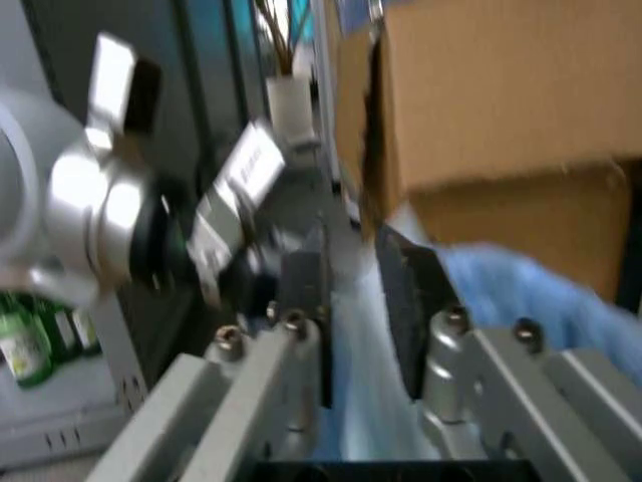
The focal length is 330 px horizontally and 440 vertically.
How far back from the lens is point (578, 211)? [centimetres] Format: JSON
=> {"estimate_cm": 45.6}
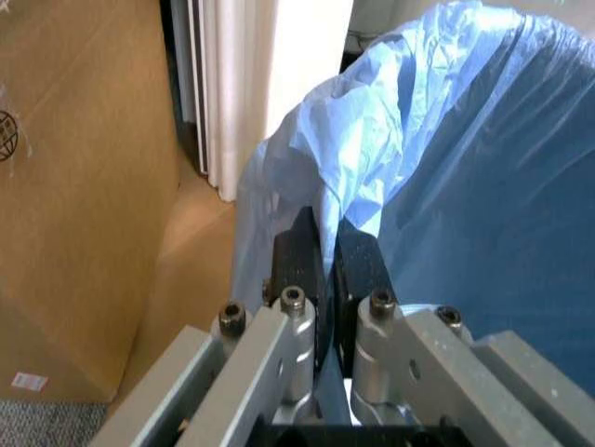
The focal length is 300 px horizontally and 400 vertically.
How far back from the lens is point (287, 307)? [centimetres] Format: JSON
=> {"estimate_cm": 8.8}
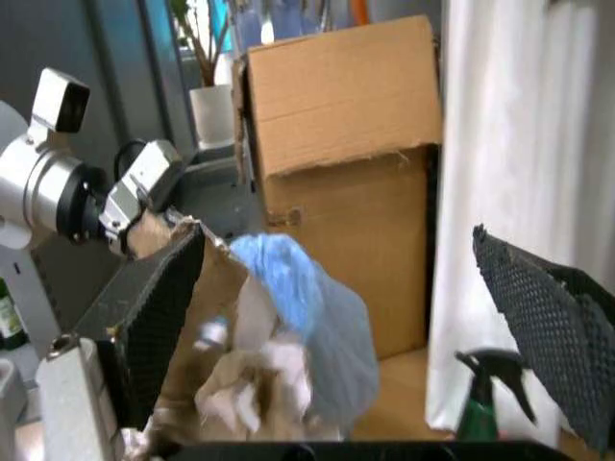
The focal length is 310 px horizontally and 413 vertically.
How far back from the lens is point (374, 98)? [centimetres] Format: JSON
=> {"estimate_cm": 53.6}
